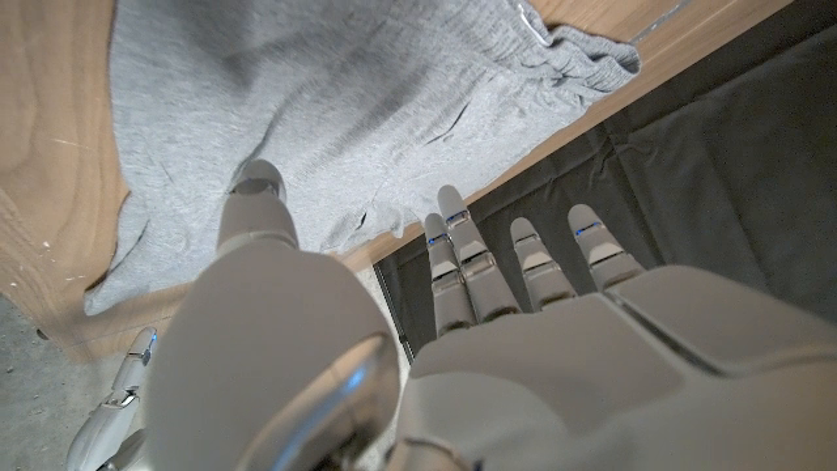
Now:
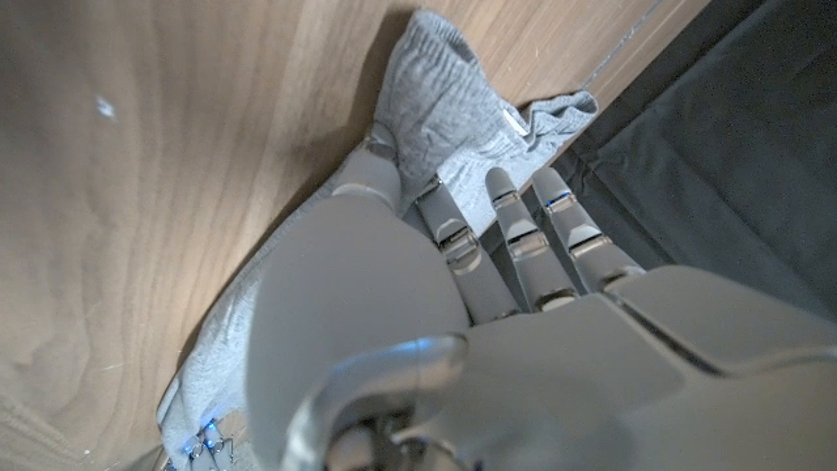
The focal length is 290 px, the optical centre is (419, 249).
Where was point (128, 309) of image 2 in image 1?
[81, 67]
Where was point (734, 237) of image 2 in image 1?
[733, 258]
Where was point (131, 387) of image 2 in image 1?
[90, 184]
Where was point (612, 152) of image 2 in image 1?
[644, 139]
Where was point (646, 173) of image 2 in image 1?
[671, 170]
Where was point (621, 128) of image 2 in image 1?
[662, 115]
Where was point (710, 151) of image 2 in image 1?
[744, 163]
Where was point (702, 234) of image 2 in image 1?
[704, 247]
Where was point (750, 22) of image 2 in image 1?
out of view
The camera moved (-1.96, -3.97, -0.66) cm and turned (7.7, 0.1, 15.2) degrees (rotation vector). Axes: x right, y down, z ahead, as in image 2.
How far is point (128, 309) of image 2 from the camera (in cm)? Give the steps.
In image 1: (81, 67)
Lens distortion: small, but non-square pixels can throw off triangulation
Depth by eye ≈ 13.6 cm
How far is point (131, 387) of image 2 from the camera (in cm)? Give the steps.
In image 1: (90, 184)
Lens distortion: small, but non-square pixels can throw off triangulation
Depth by eye ≈ 18.8 cm
